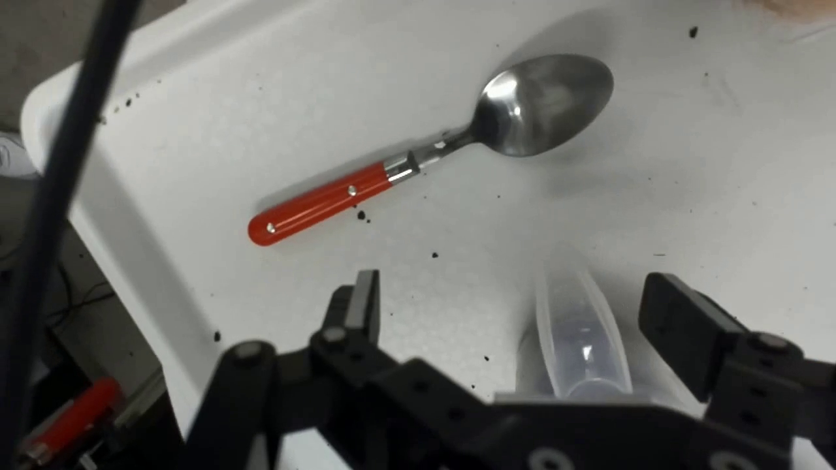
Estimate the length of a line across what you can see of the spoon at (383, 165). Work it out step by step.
True size ~ 19.1 cm
Edges: (251, 219), (611, 75)
Apparent size = sqrt((611 - 251)**2 + (219 - 75)**2) = 388 px
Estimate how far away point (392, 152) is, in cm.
24.7
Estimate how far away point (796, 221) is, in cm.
23.0
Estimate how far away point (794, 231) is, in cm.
23.1
